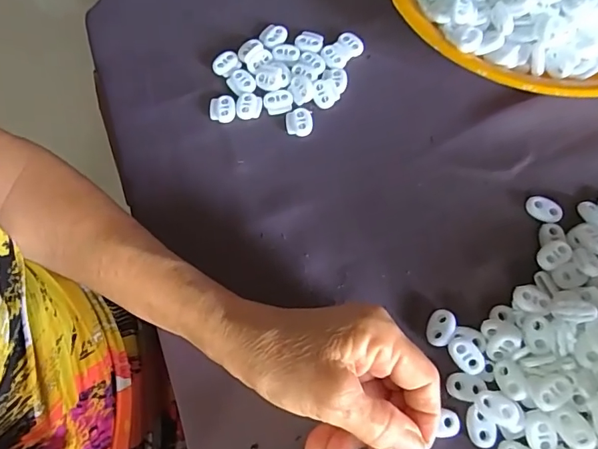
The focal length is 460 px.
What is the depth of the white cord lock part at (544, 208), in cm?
31.0
